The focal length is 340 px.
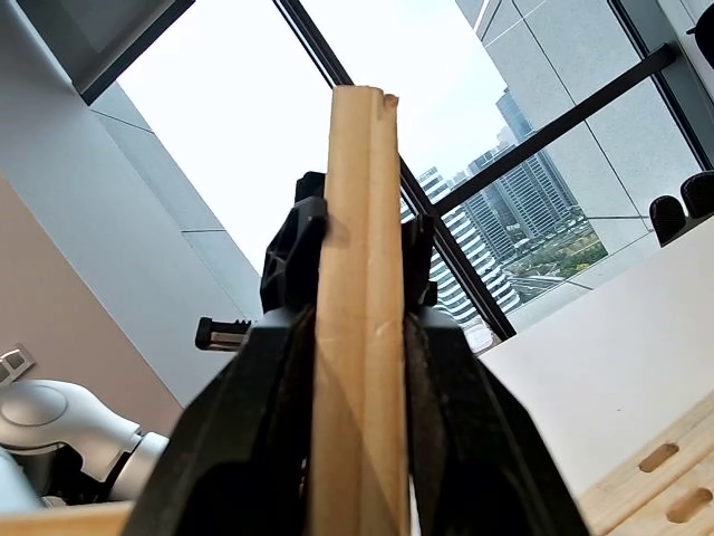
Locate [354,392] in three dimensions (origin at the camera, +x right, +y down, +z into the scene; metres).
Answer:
(-0.001, 0.024, 0.077)

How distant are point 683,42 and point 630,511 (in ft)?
5.799

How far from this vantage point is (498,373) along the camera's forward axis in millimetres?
486

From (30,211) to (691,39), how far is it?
226.9 cm

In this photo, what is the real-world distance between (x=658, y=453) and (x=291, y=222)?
0.310 meters

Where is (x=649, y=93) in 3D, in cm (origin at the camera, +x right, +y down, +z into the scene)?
(126.9, -84.1, 145.2)

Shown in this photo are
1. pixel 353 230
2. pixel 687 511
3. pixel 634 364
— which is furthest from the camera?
pixel 634 364

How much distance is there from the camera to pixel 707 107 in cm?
129.0

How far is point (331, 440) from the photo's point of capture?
0.246 ft

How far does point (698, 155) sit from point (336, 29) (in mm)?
1671

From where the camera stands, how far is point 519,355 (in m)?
0.487

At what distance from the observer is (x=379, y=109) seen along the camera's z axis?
0.113 metres

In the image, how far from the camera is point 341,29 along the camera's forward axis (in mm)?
1497

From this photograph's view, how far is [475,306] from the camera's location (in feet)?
5.048

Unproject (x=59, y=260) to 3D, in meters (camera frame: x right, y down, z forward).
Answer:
(-0.873, -0.079, 0.998)

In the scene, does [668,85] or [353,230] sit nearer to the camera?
[353,230]

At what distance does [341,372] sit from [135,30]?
2054 millimetres

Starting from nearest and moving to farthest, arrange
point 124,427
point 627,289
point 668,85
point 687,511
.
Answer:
point 687,511 → point 124,427 → point 627,289 → point 668,85

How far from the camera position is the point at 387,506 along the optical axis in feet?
0.231

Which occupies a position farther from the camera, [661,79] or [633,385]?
[661,79]

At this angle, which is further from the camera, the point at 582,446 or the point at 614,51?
the point at 614,51

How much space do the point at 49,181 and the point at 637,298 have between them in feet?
5.197

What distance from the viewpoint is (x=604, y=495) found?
9.62 inches
